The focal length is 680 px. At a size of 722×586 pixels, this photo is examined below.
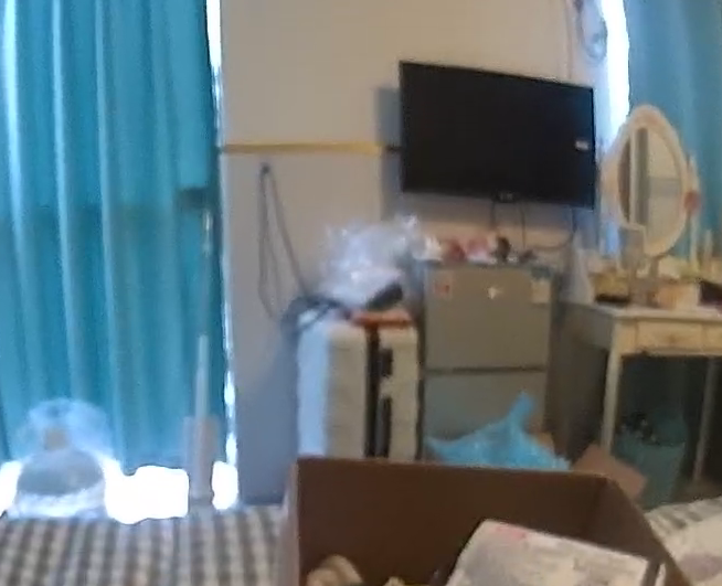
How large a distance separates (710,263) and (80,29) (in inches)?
89.36

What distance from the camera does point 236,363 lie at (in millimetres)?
2112

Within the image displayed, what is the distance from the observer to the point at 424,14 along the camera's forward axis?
83.15 inches

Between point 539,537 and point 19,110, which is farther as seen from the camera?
point 19,110

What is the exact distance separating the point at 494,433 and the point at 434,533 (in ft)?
4.117

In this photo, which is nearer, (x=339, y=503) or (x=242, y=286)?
(x=339, y=503)

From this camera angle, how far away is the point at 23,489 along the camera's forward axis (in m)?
1.373

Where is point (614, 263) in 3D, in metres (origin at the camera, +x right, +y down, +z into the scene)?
(0.841, -0.123, 2.150)

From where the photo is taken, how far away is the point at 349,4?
2.068 metres

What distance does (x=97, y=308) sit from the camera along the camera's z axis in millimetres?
2047

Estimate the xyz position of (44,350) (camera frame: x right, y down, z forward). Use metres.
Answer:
(-1.006, 0.166, 2.012)

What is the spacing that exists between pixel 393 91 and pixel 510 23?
50.5 centimetres

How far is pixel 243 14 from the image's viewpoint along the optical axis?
2019mm

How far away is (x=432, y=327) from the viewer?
182.7 cm

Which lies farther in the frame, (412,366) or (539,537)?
(412,366)

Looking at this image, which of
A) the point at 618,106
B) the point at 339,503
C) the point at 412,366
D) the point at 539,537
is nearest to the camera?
the point at 539,537

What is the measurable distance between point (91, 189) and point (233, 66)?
59.2 cm

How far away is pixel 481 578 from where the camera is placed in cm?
31.7

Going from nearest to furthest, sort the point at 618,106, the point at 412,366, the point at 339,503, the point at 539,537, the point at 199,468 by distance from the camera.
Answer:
the point at 539,537 < the point at 339,503 < the point at 412,366 < the point at 199,468 < the point at 618,106

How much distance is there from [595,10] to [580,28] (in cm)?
11.7

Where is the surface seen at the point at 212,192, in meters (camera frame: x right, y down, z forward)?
(-0.462, -0.328, 2.138)

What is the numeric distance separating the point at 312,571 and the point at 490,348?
1543 millimetres

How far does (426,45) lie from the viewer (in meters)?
2.120
